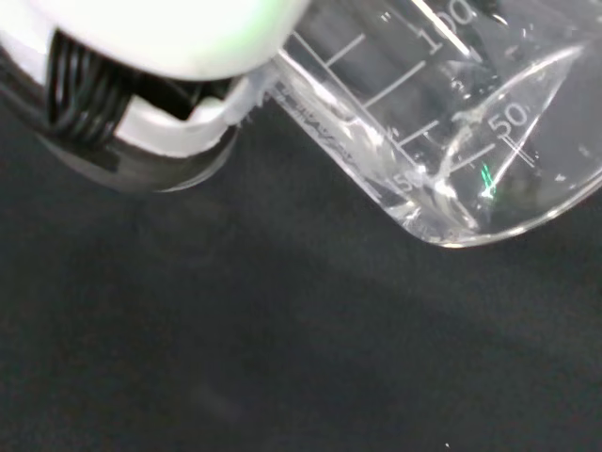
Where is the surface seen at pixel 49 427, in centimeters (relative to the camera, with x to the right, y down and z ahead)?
(-8.4, 6.7, 19.3)

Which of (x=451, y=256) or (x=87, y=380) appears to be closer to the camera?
(x=87, y=380)

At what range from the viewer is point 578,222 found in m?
0.253

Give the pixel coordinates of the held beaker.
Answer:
(442,141)

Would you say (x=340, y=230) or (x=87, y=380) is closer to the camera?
(x=87, y=380)

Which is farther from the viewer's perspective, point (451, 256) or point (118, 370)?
point (451, 256)

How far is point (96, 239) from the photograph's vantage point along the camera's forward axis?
0.217 metres

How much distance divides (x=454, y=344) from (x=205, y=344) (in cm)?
9.6

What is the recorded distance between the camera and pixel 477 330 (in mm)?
229

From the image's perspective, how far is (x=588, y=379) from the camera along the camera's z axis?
0.755ft

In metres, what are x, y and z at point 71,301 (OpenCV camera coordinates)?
(-0.083, 0.027, 0.208)

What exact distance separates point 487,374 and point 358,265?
0.212ft

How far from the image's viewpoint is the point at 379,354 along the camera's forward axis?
0.220 meters

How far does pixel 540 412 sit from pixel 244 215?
0.138m

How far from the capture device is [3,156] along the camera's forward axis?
22.2 centimetres

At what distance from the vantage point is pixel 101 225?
21.9 centimetres

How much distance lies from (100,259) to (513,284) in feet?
0.539

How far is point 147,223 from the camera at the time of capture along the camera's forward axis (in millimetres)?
222
